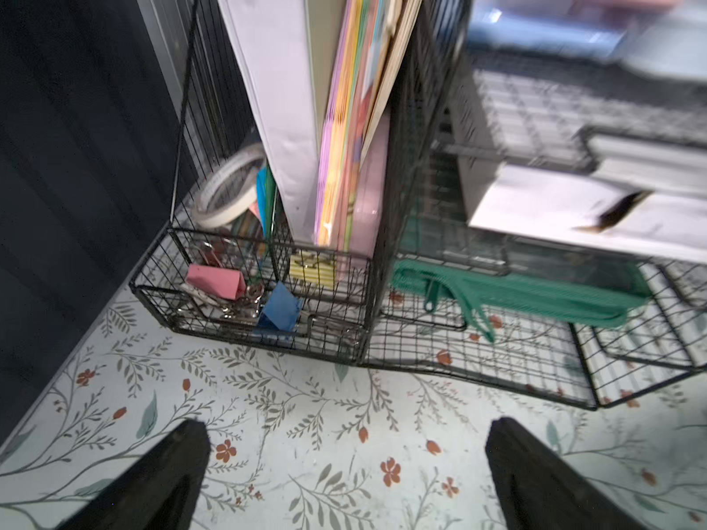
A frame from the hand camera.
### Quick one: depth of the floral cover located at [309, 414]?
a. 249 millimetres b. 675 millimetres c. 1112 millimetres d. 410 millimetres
a.

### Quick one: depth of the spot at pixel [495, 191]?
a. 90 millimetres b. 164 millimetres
b.

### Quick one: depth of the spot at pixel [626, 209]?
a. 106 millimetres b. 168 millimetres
b.

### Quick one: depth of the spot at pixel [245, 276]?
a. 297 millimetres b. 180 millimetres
a.

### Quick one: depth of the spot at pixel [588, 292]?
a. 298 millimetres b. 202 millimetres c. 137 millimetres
b.

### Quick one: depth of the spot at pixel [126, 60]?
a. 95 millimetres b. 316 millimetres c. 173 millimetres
b.

